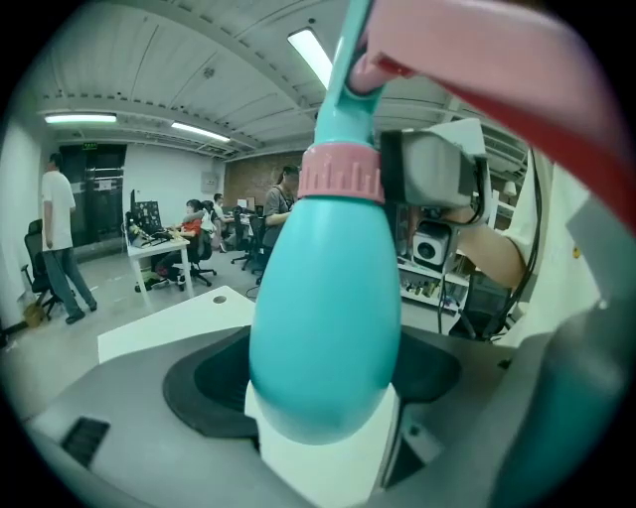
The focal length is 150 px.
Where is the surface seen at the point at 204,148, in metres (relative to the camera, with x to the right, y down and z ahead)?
(-3.386, -3.203, 3.296)

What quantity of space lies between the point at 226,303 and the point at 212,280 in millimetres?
1975

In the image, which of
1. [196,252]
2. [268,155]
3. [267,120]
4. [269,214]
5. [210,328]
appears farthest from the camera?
[268,155]

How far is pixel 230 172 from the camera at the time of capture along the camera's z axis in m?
4.356

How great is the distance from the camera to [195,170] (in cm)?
358.8

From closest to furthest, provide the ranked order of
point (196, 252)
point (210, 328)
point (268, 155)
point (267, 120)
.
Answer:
point (210, 328)
point (196, 252)
point (267, 120)
point (268, 155)

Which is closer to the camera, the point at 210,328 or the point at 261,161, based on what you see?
the point at 210,328

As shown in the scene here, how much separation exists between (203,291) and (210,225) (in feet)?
2.987

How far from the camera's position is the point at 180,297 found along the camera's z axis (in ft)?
5.079

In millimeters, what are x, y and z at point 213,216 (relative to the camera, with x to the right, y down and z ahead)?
(-1509, -553, 1891)

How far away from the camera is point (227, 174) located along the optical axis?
443.2 centimetres

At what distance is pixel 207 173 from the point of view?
3954 millimetres

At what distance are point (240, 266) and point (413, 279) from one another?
3.260 m

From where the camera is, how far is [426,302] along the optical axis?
2068 mm

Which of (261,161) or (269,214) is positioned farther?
(261,161)

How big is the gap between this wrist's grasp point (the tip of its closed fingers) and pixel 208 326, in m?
0.539

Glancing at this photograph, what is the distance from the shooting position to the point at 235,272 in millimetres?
2468

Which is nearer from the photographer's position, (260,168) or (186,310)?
(186,310)

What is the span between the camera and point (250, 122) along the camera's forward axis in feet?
8.112

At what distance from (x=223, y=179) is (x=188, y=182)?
126.0 centimetres

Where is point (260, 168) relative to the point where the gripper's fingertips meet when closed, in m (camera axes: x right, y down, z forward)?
(-1.615, -2.531, 3.677)

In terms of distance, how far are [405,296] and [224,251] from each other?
4.008m

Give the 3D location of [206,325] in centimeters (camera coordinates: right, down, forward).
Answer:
(-38.9, 25.0, 42.7)

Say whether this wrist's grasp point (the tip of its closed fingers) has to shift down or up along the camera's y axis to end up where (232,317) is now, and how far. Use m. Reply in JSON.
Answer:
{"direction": "down", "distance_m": 0.184}

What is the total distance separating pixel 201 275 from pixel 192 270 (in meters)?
0.278

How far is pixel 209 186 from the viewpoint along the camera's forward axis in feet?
13.618
